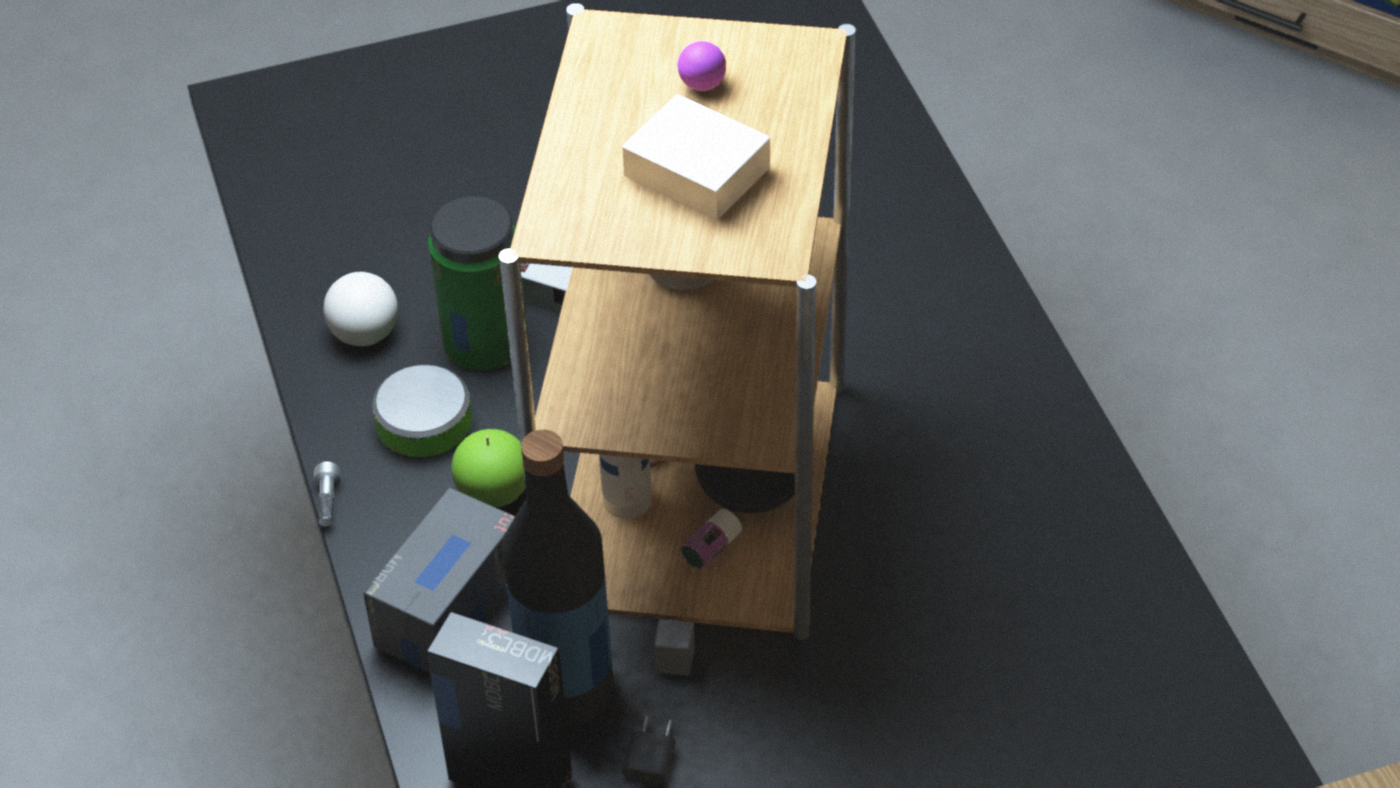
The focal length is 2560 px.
Of the ball at (701,65) and the jar at (472,280), the one farther from the camera is the jar.
The depth of the spot at (485,524) is 2.09 m.
Between the box at (439,577) and the jar at (472,280), the distance is 0.29 m.
The range from the camera to the spot at (586,272) is 2.09 m.
